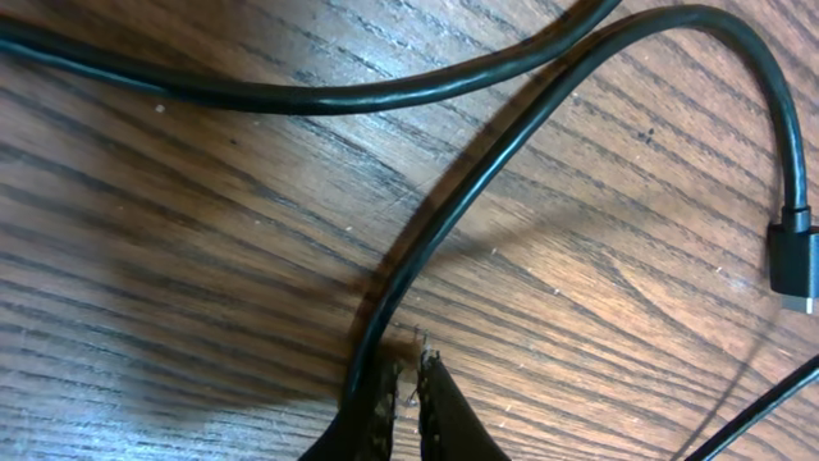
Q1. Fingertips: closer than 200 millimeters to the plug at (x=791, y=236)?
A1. yes

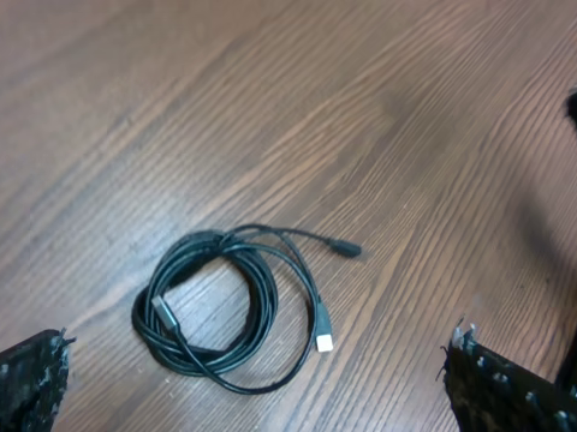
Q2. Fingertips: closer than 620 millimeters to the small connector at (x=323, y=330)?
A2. yes

